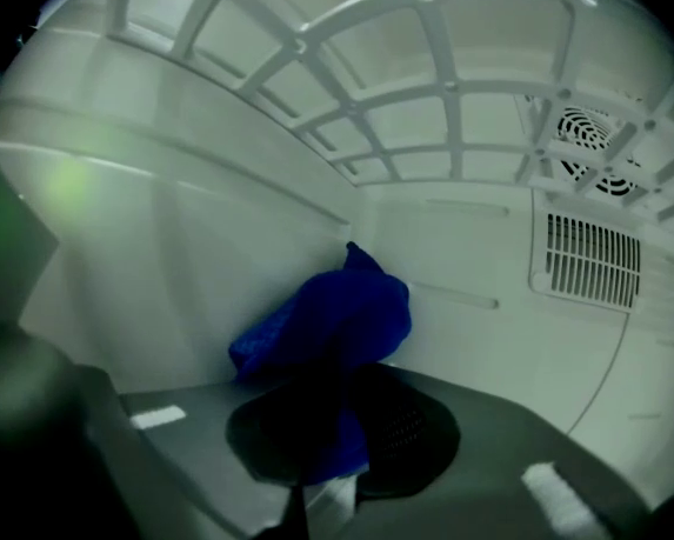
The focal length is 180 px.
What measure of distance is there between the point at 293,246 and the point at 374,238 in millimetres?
68

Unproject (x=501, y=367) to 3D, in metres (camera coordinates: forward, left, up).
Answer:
(0.075, -0.100, -0.060)

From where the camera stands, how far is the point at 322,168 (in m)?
0.095

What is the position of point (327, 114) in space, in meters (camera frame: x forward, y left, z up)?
(0.064, 0.005, 0.067)

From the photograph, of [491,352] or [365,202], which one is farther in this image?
[365,202]

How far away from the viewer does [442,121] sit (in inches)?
3.93

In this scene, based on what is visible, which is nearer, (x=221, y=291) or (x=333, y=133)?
(x=221, y=291)

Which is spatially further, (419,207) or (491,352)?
(419,207)

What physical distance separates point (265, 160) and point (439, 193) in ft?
0.363

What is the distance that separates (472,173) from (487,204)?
2.9cm

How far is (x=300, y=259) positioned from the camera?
9.4 centimetres

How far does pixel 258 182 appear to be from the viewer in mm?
69

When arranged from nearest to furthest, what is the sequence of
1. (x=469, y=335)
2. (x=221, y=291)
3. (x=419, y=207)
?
(x=221, y=291) < (x=469, y=335) < (x=419, y=207)

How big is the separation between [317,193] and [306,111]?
0.137 feet

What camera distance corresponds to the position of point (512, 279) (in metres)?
0.079

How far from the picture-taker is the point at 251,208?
6.8 cm

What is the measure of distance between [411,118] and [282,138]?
0.115m

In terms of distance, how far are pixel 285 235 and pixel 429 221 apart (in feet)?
0.310

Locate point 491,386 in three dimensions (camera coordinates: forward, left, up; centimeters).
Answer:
(7.6, -9.6, -7.4)

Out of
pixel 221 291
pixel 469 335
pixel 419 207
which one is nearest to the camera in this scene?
pixel 221 291

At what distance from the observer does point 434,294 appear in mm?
105

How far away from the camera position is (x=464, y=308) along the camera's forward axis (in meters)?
0.094

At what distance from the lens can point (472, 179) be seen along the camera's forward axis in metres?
0.079
